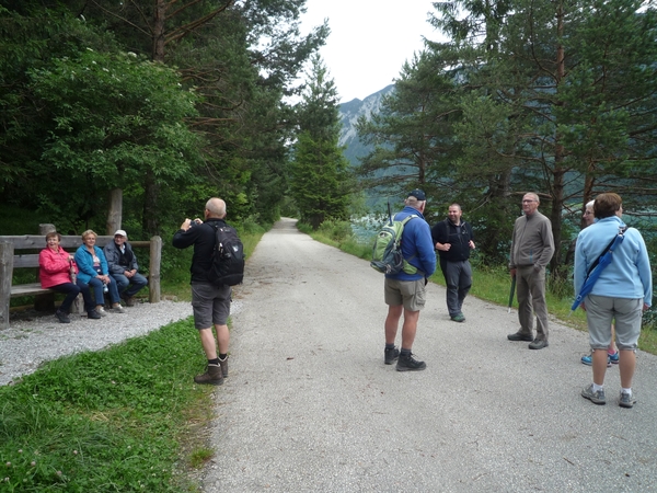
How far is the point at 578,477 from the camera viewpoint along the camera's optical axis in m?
2.75

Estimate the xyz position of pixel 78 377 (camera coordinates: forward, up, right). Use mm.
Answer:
(3965, -1217, -2326)

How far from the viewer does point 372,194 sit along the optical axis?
2191 cm

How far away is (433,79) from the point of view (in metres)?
16.5

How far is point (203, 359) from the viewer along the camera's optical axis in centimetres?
498

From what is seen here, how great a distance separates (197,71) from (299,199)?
116ft

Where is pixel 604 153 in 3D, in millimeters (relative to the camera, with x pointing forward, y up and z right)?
(9727, 2110, 6306)

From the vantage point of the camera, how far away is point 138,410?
11.7 ft

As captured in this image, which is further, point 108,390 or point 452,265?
point 452,265

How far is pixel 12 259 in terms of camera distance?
6.06 meters

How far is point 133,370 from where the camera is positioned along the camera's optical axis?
4266 mm

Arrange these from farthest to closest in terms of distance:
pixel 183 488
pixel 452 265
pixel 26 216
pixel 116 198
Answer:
pixel 26 216 → pixel 116 198 → pixel 452 265 → pixel 183 488

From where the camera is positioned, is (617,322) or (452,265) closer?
(617,322)

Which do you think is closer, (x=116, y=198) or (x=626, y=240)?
(x=626, y=240)

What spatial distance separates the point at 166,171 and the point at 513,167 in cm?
976

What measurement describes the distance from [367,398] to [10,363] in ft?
12.2

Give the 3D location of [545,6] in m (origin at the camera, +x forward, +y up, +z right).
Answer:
(11.25, 6.34, 5.73)

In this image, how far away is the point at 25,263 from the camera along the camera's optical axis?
655 centimetres

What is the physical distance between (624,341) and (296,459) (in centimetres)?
302

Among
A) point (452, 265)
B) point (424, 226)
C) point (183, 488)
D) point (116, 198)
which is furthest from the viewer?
point (116, 198)

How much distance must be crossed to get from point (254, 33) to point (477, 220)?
9.93 m

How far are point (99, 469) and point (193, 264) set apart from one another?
221 cm

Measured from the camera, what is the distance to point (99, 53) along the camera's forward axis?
25.5 feet
